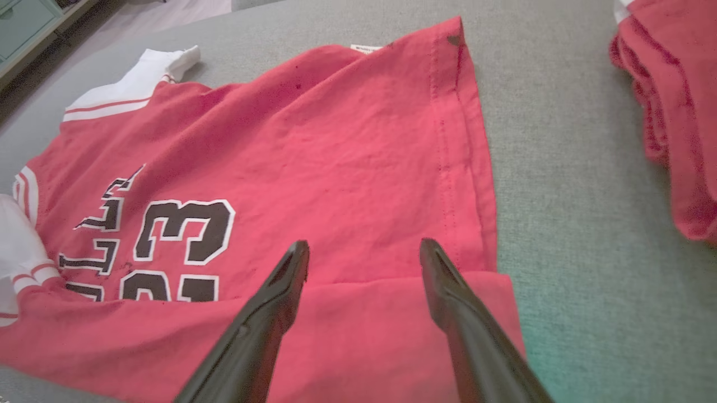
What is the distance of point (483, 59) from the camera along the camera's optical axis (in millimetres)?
191

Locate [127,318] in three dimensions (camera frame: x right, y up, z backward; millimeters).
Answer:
(-124, -64, -145)

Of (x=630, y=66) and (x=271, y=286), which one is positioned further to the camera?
(x=630, y=66)

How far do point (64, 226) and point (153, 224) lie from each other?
0.099 m

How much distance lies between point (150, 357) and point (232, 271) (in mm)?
53

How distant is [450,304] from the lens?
0.077m

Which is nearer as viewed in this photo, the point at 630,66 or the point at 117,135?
the point at 630,66

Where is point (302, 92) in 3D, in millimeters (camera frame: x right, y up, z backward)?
(-38, 73, -188)

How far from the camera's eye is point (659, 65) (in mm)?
111

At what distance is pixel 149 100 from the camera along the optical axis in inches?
9.69

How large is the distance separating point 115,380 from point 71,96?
1.254ft

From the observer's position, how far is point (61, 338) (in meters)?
0.147

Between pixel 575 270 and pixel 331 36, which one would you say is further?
pixel 331 36

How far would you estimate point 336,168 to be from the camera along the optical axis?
0.535 ft

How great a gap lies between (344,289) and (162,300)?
0.121 m

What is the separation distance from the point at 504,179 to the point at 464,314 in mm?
97

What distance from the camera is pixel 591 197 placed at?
0.132 m

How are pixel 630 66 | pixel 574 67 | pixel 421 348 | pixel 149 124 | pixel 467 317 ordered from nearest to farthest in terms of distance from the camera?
pixel 467 317 → pixel 421 348 → pixel 630 66 → pixel 574 67 → pixel 149 124

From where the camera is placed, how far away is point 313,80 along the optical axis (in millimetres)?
186

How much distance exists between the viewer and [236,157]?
19.1 centimetres

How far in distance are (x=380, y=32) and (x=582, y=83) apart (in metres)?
0.154

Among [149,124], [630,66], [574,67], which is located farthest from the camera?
[149,124]

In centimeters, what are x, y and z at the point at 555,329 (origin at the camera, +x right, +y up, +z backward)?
(8.2, -5.4, -11.3)
